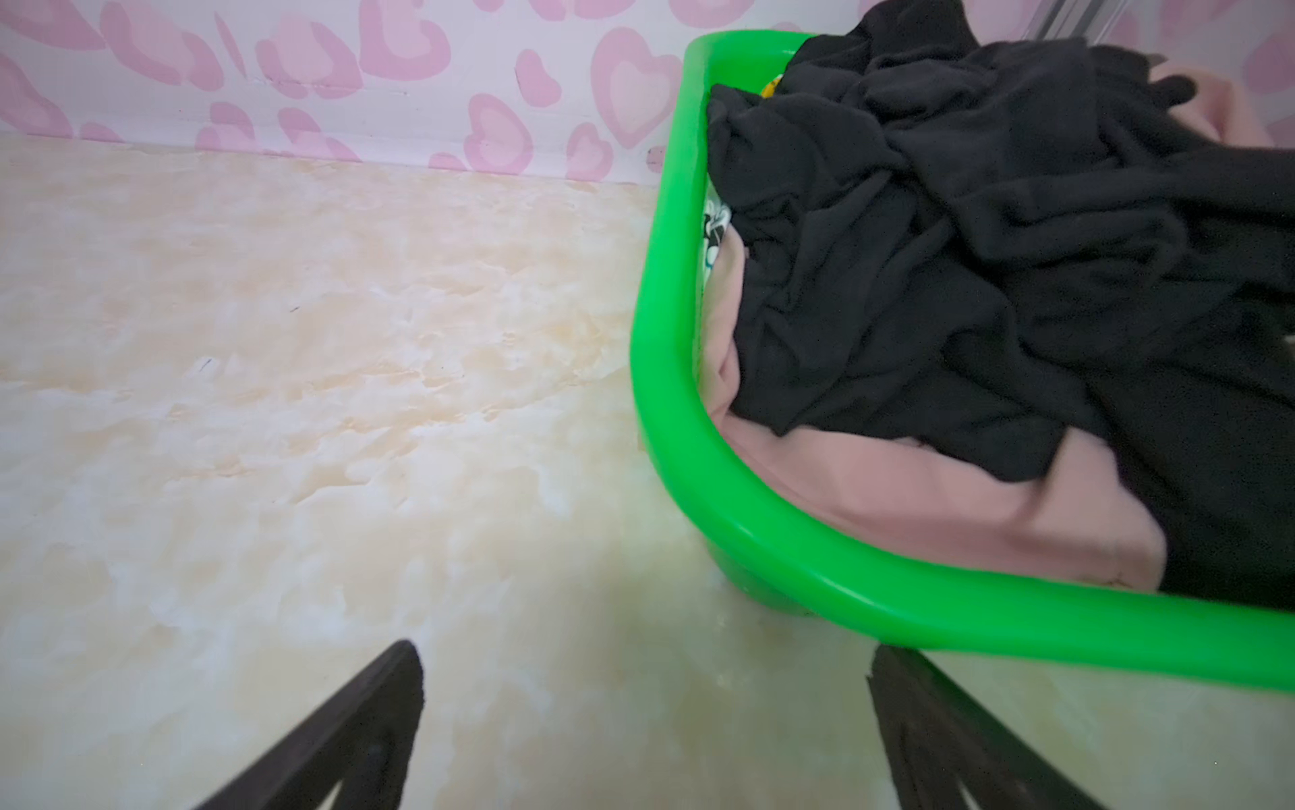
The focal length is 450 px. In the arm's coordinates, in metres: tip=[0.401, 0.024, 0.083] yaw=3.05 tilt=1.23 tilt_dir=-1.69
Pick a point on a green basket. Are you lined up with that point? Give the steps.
Green basket: pixel (673, 420)
Where the gripper would land if lowered straight down: (623, 731)
Error right in the image: about 0.006 m
Error up in the image: about 0.039 m
Image right, in the arm's axes = (cos(yaw), sin(yaw)) = (cos(3.05), sin(3.05)) = (-0.996, 0.091)
Image up, in the arm's axes = (-sin(yaw), cos(yaw)) = (-0.091, -0.996)
Move = error right * image right + error up * image up = 0.006 * (-0.996, 0.091) + 0.039 * (-0.091, -0.996) = (-0.010, -0.038) m
Target = tip + move = (0.401, 0.024) + (-0.010, -0.038) = (0.391, -0.014) m
Distance to move = sqrt((-0.010)^2 + (-0.038)^2) = 0.039 m
Lined up (within 0.02 m)? 0.039 >= 0.02, so no
